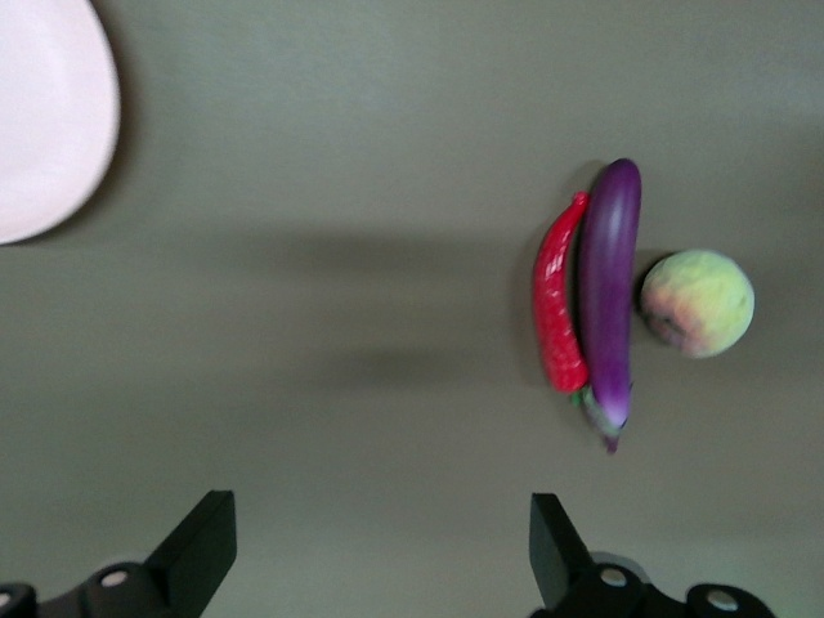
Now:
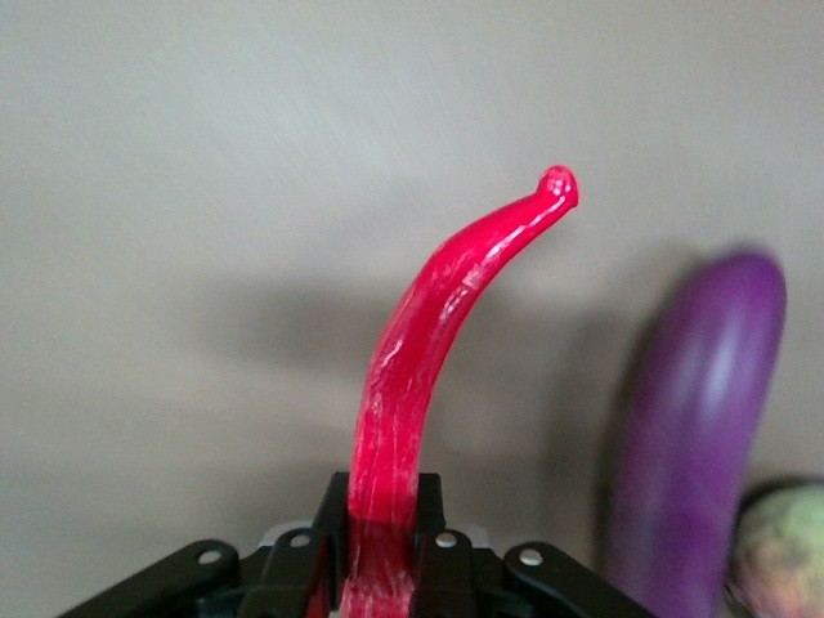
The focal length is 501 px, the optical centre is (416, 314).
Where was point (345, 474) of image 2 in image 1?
on the gripper
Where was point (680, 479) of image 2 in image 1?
[612, 251]
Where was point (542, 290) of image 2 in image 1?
[539, 173]
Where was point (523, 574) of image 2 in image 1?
on the gripper
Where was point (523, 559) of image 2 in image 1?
on the gripper
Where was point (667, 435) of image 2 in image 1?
[604, 232]
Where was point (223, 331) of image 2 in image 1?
[386, 218]
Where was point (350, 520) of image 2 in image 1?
on the gripper
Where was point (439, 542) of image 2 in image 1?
on the gripper
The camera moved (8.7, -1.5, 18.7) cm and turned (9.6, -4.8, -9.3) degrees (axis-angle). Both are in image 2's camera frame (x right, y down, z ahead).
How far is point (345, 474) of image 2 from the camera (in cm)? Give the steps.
In image 1: it moves with the camera, so can't triangulate
Estimated depth ≈ 16.2 cm
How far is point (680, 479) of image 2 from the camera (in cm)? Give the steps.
In image 1: (612, 251)
Lens distortion: small
With the camera's turn undone = (612, 251) rotated by (-9.6, 4.8, 9.3) degrees = (663, 371)
Shift in y = 371 - 479 = -108 px
Pixels from centre = 371 - 314 = 57 px
Depth = (focal length * move down - pixels from centre * move ahead) / shift = (501 * (-1.5) - 57 * 18.7) / (-108) = (-751.5 - 1065.9) / (-108) = -1817.4 / (-108) = 16.8 cm
